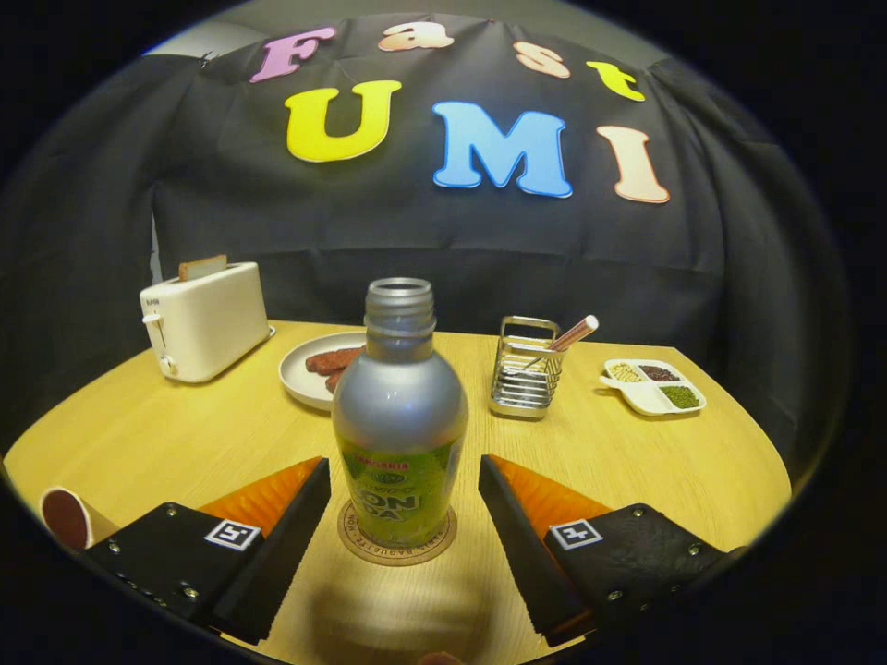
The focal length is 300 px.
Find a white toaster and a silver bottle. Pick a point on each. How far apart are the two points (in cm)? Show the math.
White toaster: at (206, 319), depth ≈ 37.3 cm
Silver bottle: at (400, 415), depth ≈ 10.6 cm
Gap across the image ≈ 30.7 cm
Depth gap = 37.3 - 10.6 = 26.7 cm
Total distance = sqrt(gap across the image^2 + depth gap^2) = sqrt(30.7^2 + 26.7^2) = 40.7 cm
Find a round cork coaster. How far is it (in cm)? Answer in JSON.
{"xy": [398, 556], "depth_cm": 15.5}
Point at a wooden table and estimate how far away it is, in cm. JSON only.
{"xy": [181, 434], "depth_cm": 27.5}
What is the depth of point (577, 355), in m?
0.459
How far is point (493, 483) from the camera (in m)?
0.119
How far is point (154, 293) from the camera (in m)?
0.313
